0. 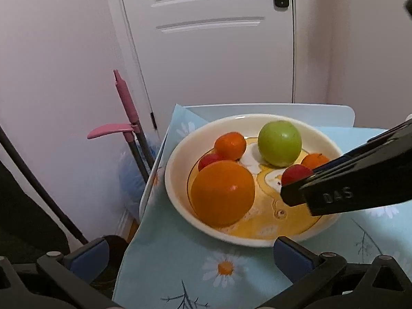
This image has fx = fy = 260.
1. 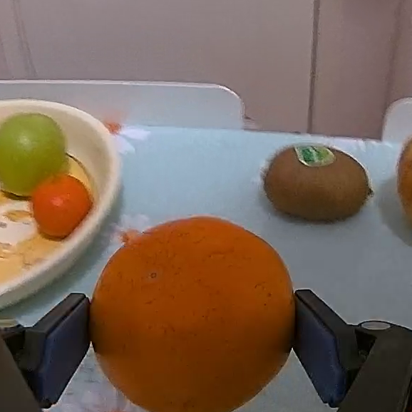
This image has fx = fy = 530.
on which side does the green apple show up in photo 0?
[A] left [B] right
B
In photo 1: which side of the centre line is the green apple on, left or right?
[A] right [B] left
B
